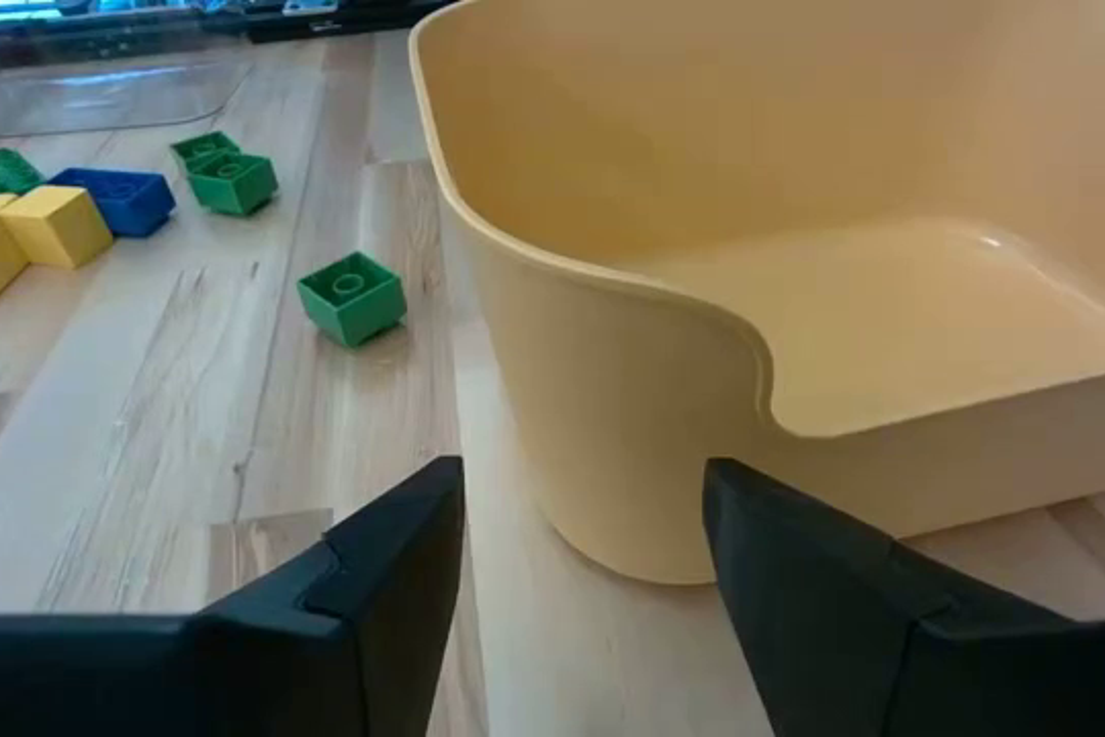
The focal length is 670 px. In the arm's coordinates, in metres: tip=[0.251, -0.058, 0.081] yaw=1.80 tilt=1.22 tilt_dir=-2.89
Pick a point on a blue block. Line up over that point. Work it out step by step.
Blue block: at (127, 193)
Spot straight below the gripper: (594, 691)
Offset right in the image ≈ -0.212 m
Offset up in the image ≈ 0.236 m
Image right, in the arm's axes = (cos(yaw), sin(yaw)) = (cos(1.80), sin(1.80)) = (-0.227, 0.974)
Image up, in the arm's axes = (-sin(yaw), cos(yaw)) = (-0.974, -0.227)
Move = offset right × image right + offset up × image up = -0.212 × (-0.227, 0.974) + 0.236 × (-0.974, -0.227) = (-0.182, -0.260) m
New position = tip + move = (0.251, -0.058) + (-0.182, -0.260) = (0.069, -0.318) m
Length of the move = √((-0.182)² + (-0.260)²) = 0.317 m
Lined up before moving (within 0.02 m)? 0.317 ≥ 0.02, so no
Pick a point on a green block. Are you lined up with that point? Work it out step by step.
Green block: at (350, 293)
Spot straight below the gripper: (594, 691)
Offset right in the image ≈ -0.082 m
Offset up in the image ≈ 0.144 m
Image right, in the arm's axes = (cos(yaw), sin(yaw)) = (cos(1.80), sin(1.80)) = (-0.227, 0.974)
Image up, in the arm's axes = (-sin(yaw), cos(yaw)) = (-0.974, -0.227)
Move = offset right × image right + offset up × image up = -0.082 × (-0.227, 0.974) + 0.144 × (-0.974, -0.227) = (-0.122, -0.113) m
New position = tip + move = (0.251, -0.058) + (-0.122, -0.113) = (0.129, -0.171) m
Length of the move = √((-0.122)² + (-0.113)²) = 0.166 m
Lined up (within 0.02 m)? 0.166 ≥ 0.02, so no
